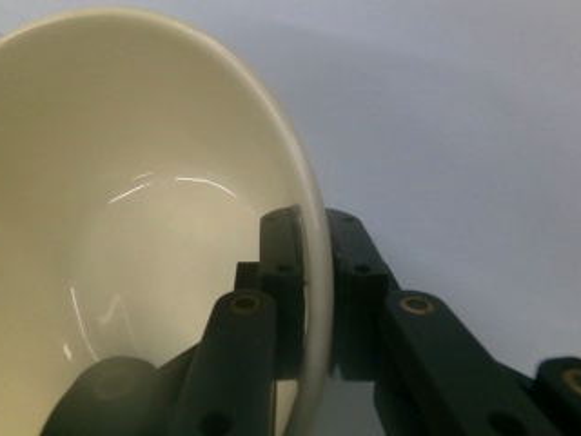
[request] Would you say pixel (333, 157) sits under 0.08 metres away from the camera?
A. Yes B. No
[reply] B
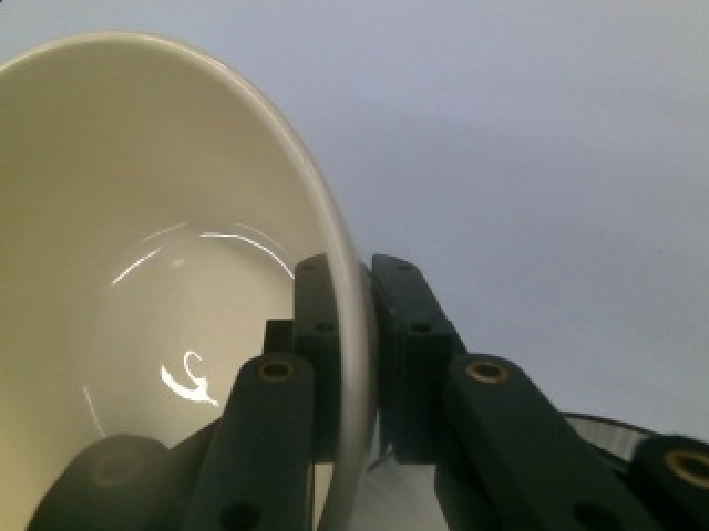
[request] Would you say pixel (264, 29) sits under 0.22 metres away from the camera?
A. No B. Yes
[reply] A
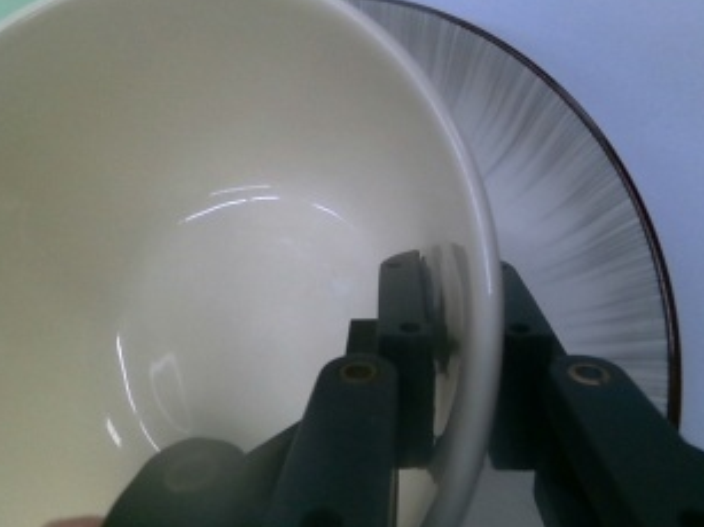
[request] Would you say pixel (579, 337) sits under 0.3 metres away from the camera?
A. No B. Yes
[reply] B
